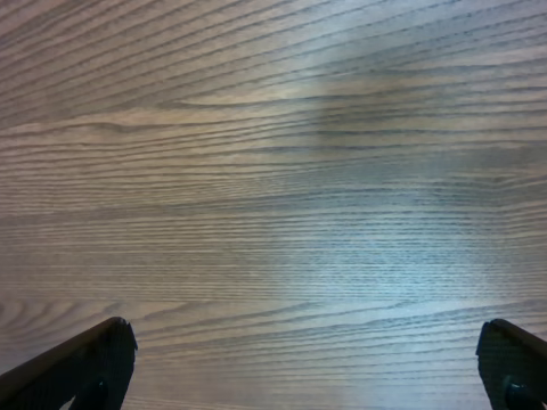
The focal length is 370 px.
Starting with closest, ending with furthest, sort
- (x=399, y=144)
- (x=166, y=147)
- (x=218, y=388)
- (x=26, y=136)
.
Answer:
(x=399, y=144)
(x=166, y=147)
(x=26, y=136)
(x=218, y=388)

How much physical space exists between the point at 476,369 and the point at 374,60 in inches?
9.42

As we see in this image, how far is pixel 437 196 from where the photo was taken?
0.23 m

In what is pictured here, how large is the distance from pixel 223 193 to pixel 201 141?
0.130ft

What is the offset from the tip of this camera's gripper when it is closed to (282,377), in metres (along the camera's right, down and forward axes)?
(0.000, 0.119, 0.235)

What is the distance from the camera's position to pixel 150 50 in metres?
0.25

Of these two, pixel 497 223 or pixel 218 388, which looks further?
pixel 218 388

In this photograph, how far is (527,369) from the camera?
0.07 metres

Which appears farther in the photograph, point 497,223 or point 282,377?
point 282,377

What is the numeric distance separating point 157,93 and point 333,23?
0.411ft

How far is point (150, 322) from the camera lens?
1.139ft

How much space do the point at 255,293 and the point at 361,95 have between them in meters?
0.17

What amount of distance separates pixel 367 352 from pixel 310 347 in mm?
47

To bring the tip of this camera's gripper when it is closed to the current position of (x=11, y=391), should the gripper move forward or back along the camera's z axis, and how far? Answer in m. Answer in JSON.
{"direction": "back", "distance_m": 0.032}

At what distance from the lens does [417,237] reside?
24.3 centimetres

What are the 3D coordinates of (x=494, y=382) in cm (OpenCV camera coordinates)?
(5.3, 4.3, 8.4)

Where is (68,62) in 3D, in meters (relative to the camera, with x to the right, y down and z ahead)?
(-0.141, -0.099, 0.267)

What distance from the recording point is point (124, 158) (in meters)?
0.28

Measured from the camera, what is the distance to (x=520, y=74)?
0.623 feet

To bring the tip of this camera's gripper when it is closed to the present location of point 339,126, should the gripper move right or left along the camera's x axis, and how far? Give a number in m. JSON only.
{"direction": "right", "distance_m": 0.033}

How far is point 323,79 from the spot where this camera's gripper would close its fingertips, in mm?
170

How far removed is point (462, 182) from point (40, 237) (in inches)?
13.67

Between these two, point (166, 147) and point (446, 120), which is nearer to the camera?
point (446, 120)

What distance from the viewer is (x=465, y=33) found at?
190 mm

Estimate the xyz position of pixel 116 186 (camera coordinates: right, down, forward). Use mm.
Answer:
(-120, -15, 297)

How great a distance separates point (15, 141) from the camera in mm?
307

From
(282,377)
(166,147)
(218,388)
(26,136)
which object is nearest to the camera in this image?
(166,147)
